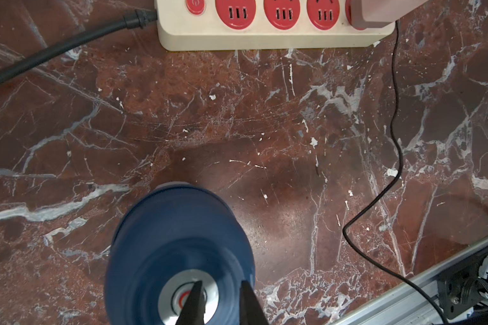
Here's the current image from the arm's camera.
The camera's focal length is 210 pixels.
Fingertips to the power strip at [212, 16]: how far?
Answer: 19.1 cm
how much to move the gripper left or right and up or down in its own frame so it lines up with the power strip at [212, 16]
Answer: left 0.6 cm / up 11.5 cm
